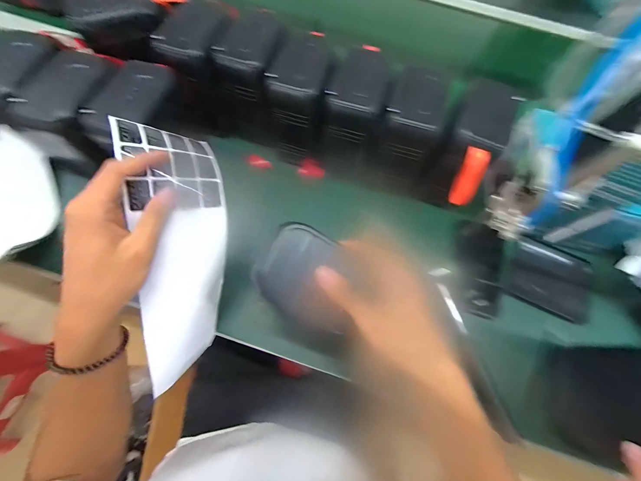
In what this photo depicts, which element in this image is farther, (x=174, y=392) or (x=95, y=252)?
(x=174, y=392)

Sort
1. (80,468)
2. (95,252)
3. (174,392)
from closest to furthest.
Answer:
(95,252), (80,468), (174,392)

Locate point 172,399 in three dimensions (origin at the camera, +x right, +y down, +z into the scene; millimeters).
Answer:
(-430, 460, 797)

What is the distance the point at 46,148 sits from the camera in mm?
467

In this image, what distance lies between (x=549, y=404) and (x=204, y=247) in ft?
1.617

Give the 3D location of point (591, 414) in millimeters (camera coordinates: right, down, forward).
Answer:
(335, 215, 339)

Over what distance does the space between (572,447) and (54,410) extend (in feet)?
1.962

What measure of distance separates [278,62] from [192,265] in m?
0.289

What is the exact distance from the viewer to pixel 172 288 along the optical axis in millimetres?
287

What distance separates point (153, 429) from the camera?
2.480 ft

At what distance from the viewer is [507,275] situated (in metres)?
0.420

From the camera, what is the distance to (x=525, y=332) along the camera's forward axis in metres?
0.413

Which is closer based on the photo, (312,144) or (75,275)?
(75,275)

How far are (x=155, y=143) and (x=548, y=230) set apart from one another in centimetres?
55.2

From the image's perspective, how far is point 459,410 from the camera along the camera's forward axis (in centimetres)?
22.3

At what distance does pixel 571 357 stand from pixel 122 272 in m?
0.540

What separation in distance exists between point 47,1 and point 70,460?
29.89 inches

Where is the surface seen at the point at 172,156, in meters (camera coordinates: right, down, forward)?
(-0.149, -0.085, 0.277)

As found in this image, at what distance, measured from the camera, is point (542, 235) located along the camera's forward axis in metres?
0.443

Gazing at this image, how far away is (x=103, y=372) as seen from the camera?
0.994 feet

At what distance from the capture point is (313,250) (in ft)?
0.806

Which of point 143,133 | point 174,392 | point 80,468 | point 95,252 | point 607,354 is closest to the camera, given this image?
point 95,252

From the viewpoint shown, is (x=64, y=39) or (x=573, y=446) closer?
(x=573, y=446)
